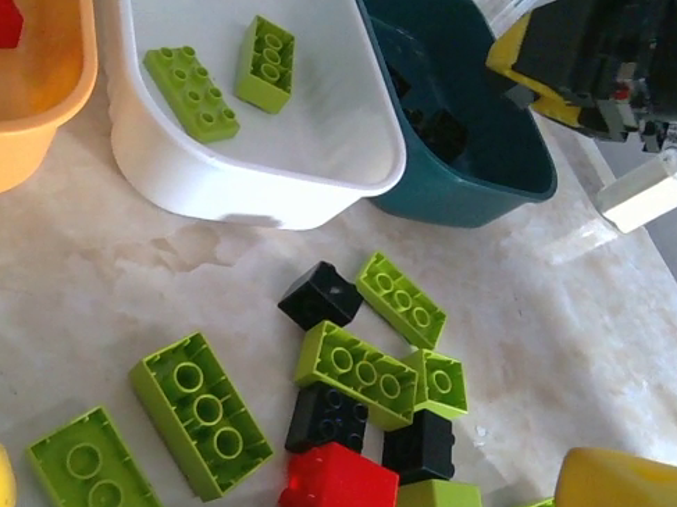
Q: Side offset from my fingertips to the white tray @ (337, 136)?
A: 0.034 m to the right
